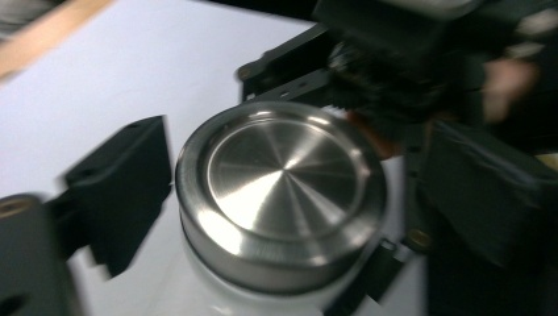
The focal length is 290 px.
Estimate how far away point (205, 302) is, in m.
0.22
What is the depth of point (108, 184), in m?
0.07
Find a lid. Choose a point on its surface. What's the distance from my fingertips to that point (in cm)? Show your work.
Where the fingertips would meet: pixel (291, 145), depth ≈ 10.8 cm
Lid: pixel (280, 191), depth ≈ 9.9 cm
Ahead = object depth - fingertip depth = 9.9 - 10.8 = -0.9 cm
Right of the fingertips ≈ -0.4 cm
Down from the fingertips ≈ 1.6 cm
Straight-line distance = √(ahead² + right² + down²) = √((-0.9)² + (-0.4)² + 1.6²) = 1.9 cm
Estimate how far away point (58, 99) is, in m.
0.33
